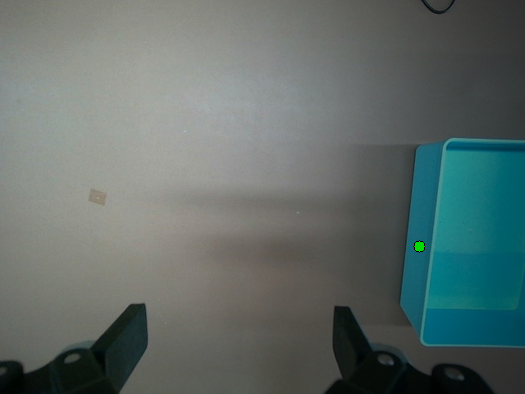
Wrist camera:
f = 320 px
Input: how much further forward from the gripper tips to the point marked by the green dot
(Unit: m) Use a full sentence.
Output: The forward offset of the point marked by the green dot from the gripper's fingertips along the tool axis is 0.342 meters.
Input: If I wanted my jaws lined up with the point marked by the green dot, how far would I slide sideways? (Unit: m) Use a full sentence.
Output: With respect to the gripper tips, the lateral displacement of the point marked by the green dot is 0.265 meters right.
